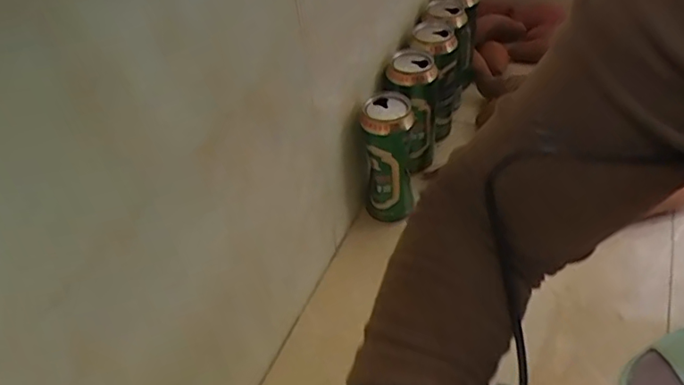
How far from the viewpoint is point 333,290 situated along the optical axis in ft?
2.066

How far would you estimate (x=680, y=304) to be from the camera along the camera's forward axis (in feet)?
1.919

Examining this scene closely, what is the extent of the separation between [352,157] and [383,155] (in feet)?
0.174

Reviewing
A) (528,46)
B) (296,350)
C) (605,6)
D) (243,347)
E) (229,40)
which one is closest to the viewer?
(605,6)

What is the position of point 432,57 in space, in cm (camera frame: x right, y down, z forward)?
(11.0, -16.4, 66.0)

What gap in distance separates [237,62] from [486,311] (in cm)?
23.2

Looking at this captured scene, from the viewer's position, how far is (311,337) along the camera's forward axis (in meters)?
0.577

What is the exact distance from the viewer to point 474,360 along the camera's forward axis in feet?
1.006

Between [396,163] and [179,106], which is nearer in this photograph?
[179,106]

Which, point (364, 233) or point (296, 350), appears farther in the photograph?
point (364, 233)

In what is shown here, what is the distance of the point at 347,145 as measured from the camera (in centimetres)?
63.1

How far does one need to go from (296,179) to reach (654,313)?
0.412 meters

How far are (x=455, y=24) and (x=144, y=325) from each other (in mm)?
551

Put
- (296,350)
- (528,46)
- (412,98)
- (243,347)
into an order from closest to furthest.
(243,347) < (296,350) < (412,98) < (528,46)

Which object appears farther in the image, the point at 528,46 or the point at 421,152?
the point at 528,46

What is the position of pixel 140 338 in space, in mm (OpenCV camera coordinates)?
(-137, 99, 366)

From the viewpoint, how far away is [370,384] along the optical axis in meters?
0.296

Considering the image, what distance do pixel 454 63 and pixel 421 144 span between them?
0.113m

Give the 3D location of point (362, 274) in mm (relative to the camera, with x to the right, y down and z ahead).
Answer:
(24, 98, 643)

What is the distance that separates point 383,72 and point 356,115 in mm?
73

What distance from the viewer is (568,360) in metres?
0.566

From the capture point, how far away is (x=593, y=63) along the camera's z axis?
0.810 ft

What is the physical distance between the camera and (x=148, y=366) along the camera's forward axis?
377 millimetres
